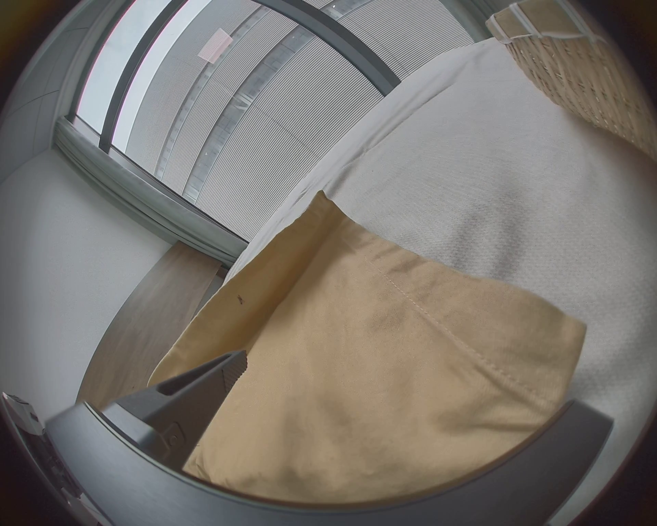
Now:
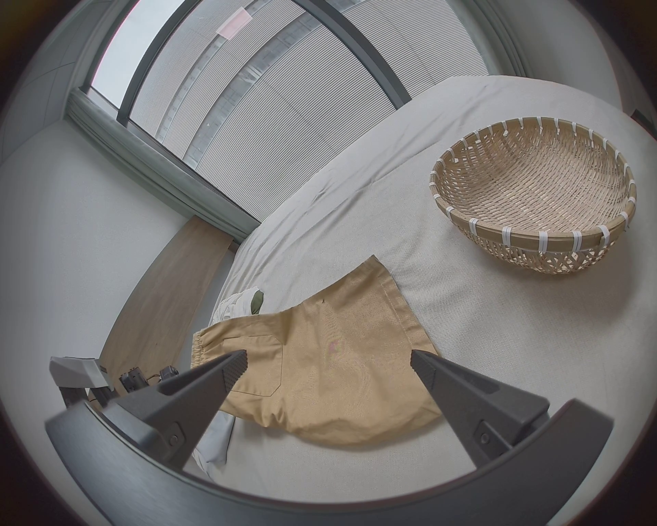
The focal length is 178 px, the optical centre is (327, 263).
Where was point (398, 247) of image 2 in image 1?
[463, 235]
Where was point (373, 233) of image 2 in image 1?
[377, 217]
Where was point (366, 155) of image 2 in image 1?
[356, 136]
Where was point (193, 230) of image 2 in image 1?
[177, 257]
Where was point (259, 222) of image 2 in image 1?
[247, 242]
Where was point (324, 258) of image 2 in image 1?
hidden
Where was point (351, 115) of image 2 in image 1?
[337, 110]
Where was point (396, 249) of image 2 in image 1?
[456, 240]
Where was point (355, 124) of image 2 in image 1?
[343, 119]
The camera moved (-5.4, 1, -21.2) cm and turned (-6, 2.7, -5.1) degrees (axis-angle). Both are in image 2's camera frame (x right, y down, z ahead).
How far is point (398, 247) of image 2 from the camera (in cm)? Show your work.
Match in image 1: (463, 235)
Lens distortion: too large to triangulate
Depth by eye: about 29.0 cm
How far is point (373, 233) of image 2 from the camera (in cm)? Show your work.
Match in image 1: (377, 217)
Lens distortion: small
Corrected for the turn = (377, 217) rotated by (6, -2.7, 5.1) degrees = (374, 202)
Shift in y = 202 - 233 = -31 px
Pixels from centre = 202 - 263 = -61 px
Depth = (focal length * move down - pixels from centre * move ahead) / shift = (178 * 1 - (-61) * (-21.2)) / (-31) = (178 - 1293.2) / (-31) = -1115.2 / (-31) = 36.0 cm
